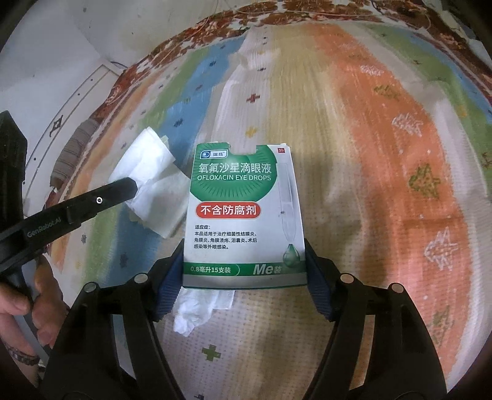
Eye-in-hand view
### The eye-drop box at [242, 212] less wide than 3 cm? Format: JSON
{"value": false}

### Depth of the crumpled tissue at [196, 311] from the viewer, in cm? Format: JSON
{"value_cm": 13.6}

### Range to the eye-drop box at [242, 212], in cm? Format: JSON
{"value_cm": 10.9}

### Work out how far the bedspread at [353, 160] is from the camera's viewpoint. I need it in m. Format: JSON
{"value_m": 0.151}

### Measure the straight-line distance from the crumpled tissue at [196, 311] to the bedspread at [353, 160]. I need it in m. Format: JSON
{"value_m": 0.193}

